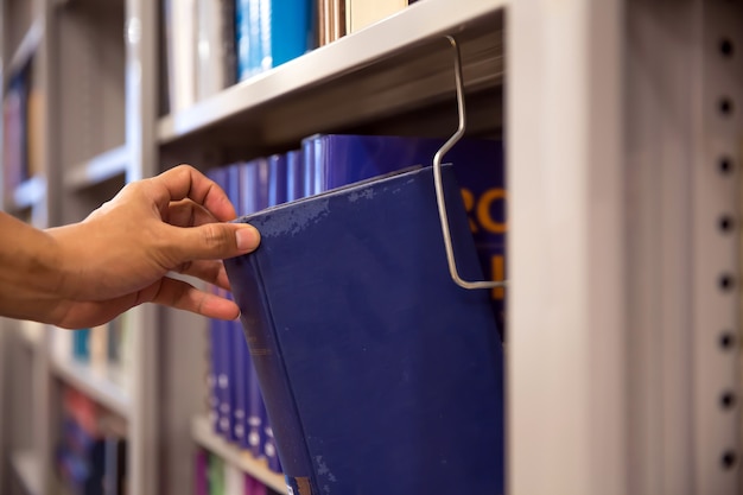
Operator: Which one is deeper in the image, the spot at (648, 253) or the white wire bookend?
Robot: In terms of distance to the camera, between the white wire bookend and the spot at (648, 253) the larger belongs to the white wire bookend.
Operator: Which one is deeper in the image, the spot at (342, 389) or the spot at (614, 120)?
Robot: In terms of distance to the camera, between the spot at (614, 120) and the spot at (342, 389) the larger belongs to the spot at (342, 389).
Operator: So is the spot at (275, 372) further from the camera than 1000 mm, would you say? Write 1 for yes and 0 for no.
Robot: 0
